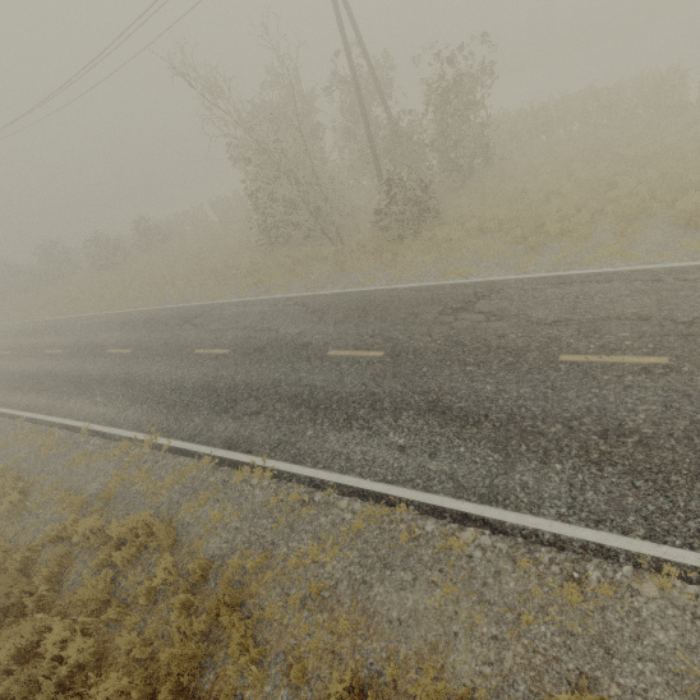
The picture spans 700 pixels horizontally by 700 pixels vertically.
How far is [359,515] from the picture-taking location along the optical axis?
291 inches

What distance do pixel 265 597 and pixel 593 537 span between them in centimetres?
514

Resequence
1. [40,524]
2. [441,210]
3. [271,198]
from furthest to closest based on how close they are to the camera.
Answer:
[271,198] → [441,210] → [40,524]

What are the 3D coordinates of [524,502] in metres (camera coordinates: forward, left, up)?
(6.37, -2.71, -2.37)

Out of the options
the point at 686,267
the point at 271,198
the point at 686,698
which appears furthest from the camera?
the point at 271,198

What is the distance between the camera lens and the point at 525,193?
55.5ft

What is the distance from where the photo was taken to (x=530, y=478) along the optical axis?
661 centimetres

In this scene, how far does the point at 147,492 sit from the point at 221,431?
2.18 metres

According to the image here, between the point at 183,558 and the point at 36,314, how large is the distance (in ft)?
96.9

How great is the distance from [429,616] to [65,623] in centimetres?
680

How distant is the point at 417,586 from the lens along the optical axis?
612cm

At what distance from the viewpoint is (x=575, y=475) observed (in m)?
6.38

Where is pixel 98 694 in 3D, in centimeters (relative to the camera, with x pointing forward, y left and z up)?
(615, 373, -511)

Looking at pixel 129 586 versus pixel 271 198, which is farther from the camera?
pixel 271 198

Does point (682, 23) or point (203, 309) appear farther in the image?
point (682, 23)

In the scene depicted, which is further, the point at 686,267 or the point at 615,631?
the point at 686,267

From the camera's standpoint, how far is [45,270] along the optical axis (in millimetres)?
34884

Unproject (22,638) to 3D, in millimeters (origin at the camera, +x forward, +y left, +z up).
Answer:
(7779, 6156, -5408)

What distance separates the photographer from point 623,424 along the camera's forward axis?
6714 millimetres

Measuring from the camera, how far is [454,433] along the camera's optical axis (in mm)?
7816
